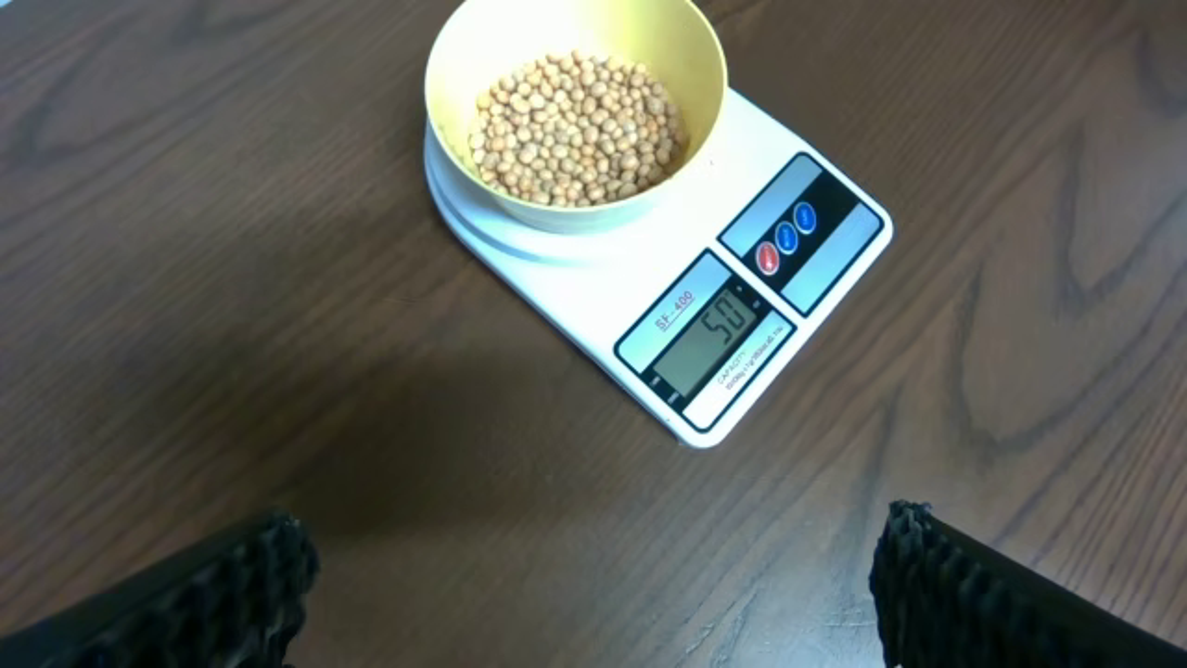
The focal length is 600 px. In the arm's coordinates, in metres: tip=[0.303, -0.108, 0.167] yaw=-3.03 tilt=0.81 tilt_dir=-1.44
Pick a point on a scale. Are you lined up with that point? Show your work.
Scale: at (694, 294)
Spot straight below the gripper: (602, 555)
Offset right in the image: about 0.041 m
Offset up in the image: about 0.111 m
Image right, in the arm's axes = (cos(yaw), sin(yaw)) = (cos(-3.03), sin(-3.03)) = (-0.994, -0.111)
Image up, in the arm's axes = (-sin(yaw), cos(yaw)) = (0.111, -0.994)
Move = offset right * image right + offset up * image up = 0.041 * (-0.994, -0.111) + 0.111 * (0.111, -0.994) = (-0.028, -0.115) m
Goal = tip + move = (0.303, -0.108) + (-0.028, -0.115) = (0.275, -0.223) m
Distance to move = sqrt((-0.028)^2 + (-0.115)^2) = 0.118 m
Lined up (within 0.02 m)? 0.118 >= 0.02, so no
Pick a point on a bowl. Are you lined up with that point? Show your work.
Bowl: at (501, 34)
Spot straight below the gripper: (602, 555)
Offset right in the image: about -0.045 m
Offset up in the image: about 0.214 m
Image right, in the arm's axes = (cos(yaw), sin(yaw)) = (cos(-3.03), sin(-3.03)) = (-0.994, -0.111)
Image up, in the arm's axes = (-sin(yaw), cos(yaw)) = (0.111, -0.994)
Move = offset right * image right + offset up * image up = -0.045 * (-0.994, -0.111) + 0.214 * (0.111, -0.994) = (0.068, -0.208) m
Goal = tip + move = (0.303, -0.108) + (0.068, -0.208) = (0.371, -0.316) m
Distance to move = sqrt(0.068^2 + (-0.208)^2) = 0.219 m
Lined up (within 0.02 m)? 0.219 >= 0.02, so no
